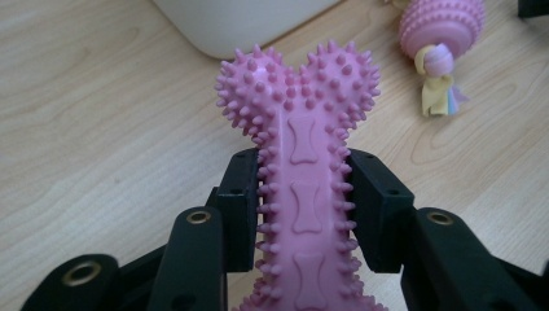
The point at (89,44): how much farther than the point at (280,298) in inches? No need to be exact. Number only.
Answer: 6
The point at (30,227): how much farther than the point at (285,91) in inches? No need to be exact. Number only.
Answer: 3
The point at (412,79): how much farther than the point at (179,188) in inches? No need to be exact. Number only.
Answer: 2
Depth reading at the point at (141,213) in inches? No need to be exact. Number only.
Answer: 7
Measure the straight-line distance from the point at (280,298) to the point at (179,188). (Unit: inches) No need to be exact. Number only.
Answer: 5
